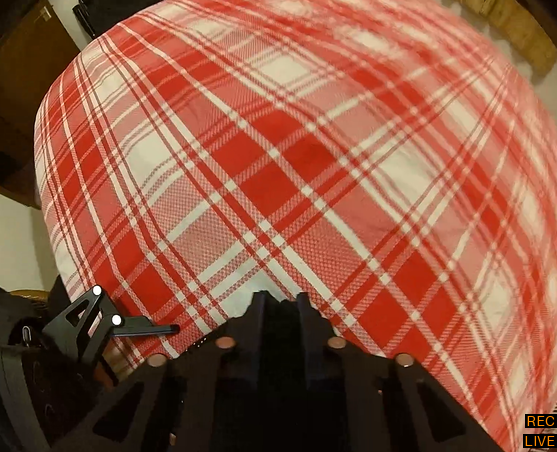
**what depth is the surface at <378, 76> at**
The camera is 20.1 cm from the surface at <378, 76>.

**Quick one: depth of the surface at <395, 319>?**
Roughly 14.1 cm from the viewpoint.

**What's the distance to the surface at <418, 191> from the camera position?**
Roughly 16.8 cm from the viewpoint.

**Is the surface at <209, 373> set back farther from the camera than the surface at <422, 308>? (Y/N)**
N.

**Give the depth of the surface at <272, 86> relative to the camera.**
Estimated at 19.2 cm.

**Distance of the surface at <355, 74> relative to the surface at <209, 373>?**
About 28.0 cm apart.

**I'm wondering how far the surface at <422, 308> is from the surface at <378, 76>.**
Just about 24.4 cm.

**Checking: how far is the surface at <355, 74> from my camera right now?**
Approximately 20.0 cm.

